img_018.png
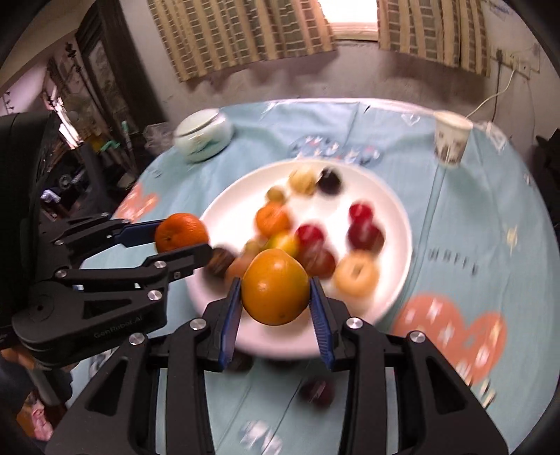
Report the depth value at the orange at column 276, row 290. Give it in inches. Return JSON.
{"answer_in": 4.0}
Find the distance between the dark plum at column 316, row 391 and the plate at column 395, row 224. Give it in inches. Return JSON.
{"answer_in": 7.3}
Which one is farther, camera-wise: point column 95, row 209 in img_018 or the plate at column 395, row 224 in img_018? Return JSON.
{"answer": "point column 95, row 209 in img_018"}
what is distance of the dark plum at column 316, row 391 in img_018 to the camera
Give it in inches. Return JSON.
{"answer_in": 5.5}
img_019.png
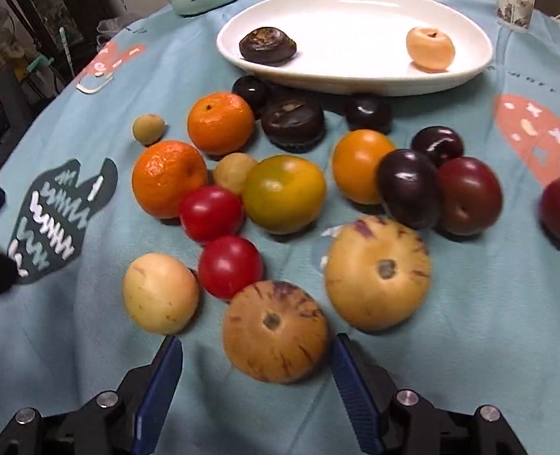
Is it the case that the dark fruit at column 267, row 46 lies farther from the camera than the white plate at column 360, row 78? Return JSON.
{"answer": true}
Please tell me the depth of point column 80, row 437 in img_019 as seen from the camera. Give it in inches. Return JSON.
{"answer_in": 1.8}
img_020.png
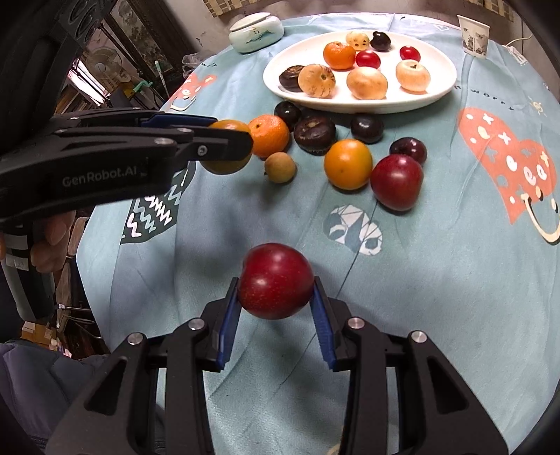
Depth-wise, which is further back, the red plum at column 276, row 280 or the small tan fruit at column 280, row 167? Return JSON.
{"answer": "small tan fruit"}
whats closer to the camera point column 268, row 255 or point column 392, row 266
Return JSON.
{"answer": "point column 268, row 255"}
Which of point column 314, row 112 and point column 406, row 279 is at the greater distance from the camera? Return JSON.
{"answer": "point column 314, row 112"}
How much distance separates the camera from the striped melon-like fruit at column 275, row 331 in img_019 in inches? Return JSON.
{"answer_in": 4.0}
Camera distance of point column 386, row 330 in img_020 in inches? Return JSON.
{"answer_in": 4.5}
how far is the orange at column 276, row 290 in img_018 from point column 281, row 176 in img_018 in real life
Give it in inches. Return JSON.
{"answer_in": 9.1}
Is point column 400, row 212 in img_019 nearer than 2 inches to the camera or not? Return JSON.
{"answer": false}
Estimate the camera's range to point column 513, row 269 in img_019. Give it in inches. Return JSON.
{"answer_in": 4.8}
